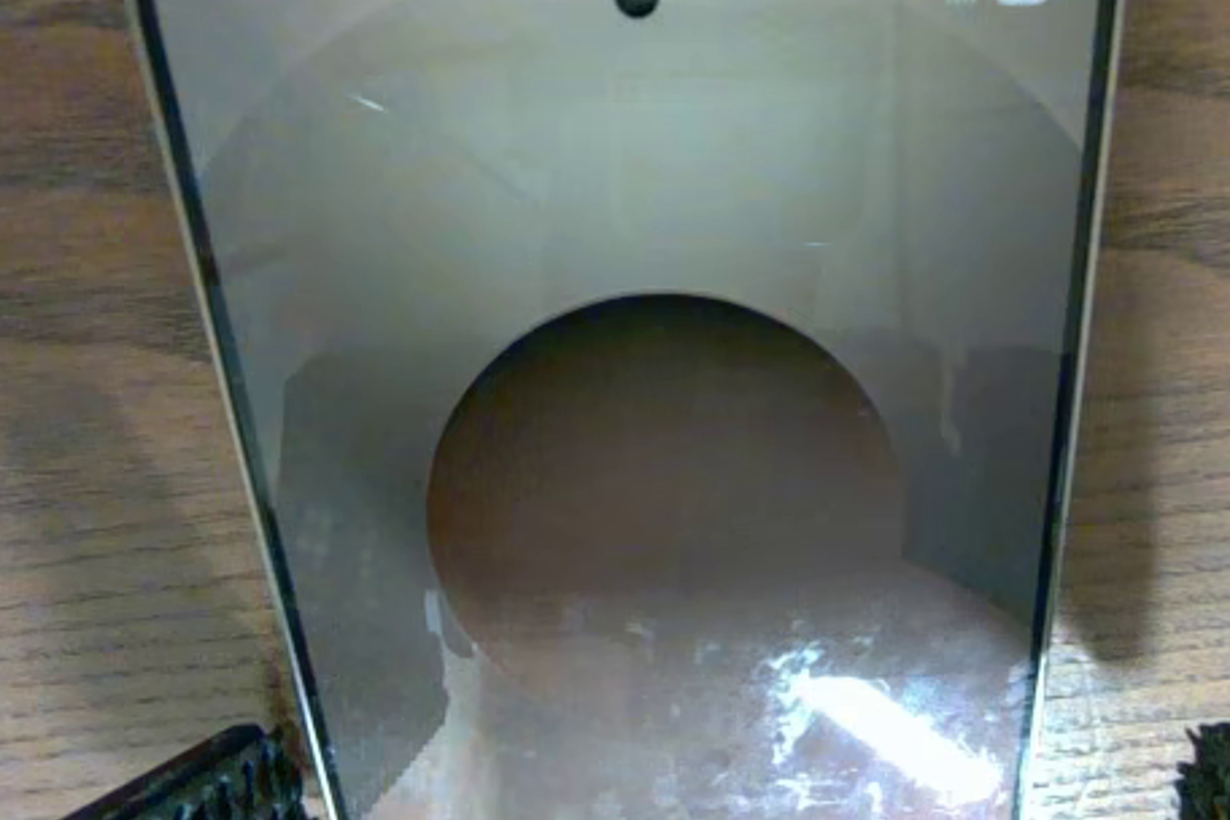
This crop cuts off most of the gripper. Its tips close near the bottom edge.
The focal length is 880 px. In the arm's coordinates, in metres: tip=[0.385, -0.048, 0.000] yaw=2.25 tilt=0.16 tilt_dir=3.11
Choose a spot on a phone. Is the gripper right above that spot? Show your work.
Phone: pixel (640, 238)
Going straight down, the gripper lands at: (726, 780)
Gap right in the image ~ -0.008 m
Gap up in the image ~ 0.057 m
Image right, in the arm's axes = (cos(yaw), sin(yaw)) = (cos(2.25), sin(2.25)) = (-0.628, 0.778)
Image up, in the arm's axes = (-sin(yaw), cos(yaw)) = (-0.778, -0.628)
Move = gap right * image right + gap up * image up = -0.008 * (-0.628, 0.778) + 0.057 * (-0.778, -0.628) = (-0.039, -0.042) m
New position = tip + move = (0.385, -0.048) + (-0.039, -0.042) = (0.346, -0.090) m
Distance to move = sqrt((-0.039)**2 + (-0.042)**2) = 0.057 m
Lined up (within 0.02 m)? 0.057 >= 0.02, so no
